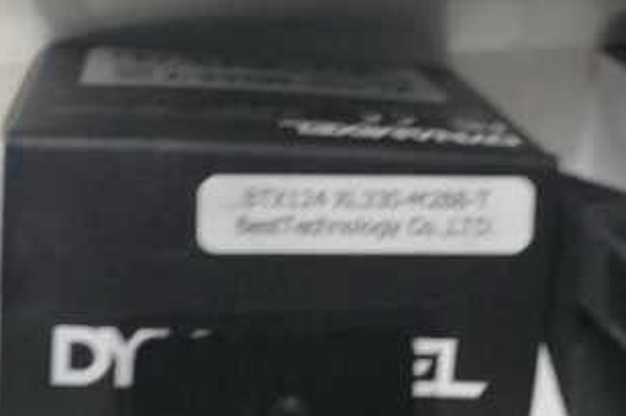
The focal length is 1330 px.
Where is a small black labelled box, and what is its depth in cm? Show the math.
Position in the image: (276, 268)
Edges: (0, 298), (542, 310)
Span in the image = √((542 − 0)² + (310 − 298)²) = 542 px
Real span ≈ 5.7 cm
Depth = focal length × real span ÷ span in the image = 1330 × 5.7 ÷ 542 = 14.0 cm
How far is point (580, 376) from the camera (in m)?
0.15
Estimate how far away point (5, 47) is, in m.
0.18
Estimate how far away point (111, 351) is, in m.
0.14
